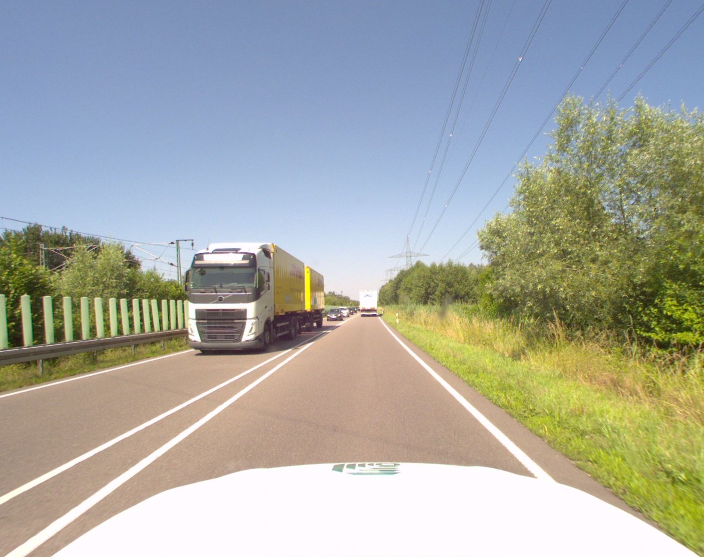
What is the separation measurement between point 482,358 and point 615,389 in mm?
4394

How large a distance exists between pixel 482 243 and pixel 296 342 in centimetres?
993

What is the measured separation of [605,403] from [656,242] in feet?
14.7

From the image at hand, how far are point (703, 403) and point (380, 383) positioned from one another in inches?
195

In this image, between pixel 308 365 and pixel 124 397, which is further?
pixel 308 365

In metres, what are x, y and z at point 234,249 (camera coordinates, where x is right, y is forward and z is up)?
(-4.57, 16.41, 1.06)

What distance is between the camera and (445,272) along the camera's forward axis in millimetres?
45167

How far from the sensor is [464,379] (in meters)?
8.21

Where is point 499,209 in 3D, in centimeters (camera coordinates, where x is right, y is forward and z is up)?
(633, 1798, 289)

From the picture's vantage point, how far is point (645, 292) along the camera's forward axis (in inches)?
391

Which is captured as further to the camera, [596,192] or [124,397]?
[596,192]

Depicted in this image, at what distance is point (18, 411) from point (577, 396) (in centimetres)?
876

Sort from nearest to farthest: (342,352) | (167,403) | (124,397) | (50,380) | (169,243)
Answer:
(167,403)
(124,397)
(50,380)
(342,352)
(169,243)

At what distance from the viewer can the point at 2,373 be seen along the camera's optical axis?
36.2 feet

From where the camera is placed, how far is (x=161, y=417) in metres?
5.88

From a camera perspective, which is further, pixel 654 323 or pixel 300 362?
pixel 300 362

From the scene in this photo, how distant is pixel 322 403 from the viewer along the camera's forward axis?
658 cm

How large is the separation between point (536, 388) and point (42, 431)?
285 inches

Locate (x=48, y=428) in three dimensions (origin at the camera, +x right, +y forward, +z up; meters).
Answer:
(-4.01, 5.50, -1.97)

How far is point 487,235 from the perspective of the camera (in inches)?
730

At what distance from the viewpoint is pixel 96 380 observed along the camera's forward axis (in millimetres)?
9295

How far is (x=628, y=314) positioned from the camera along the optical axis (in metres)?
9.54

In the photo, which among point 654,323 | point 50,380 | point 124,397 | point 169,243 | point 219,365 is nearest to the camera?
point 124,397
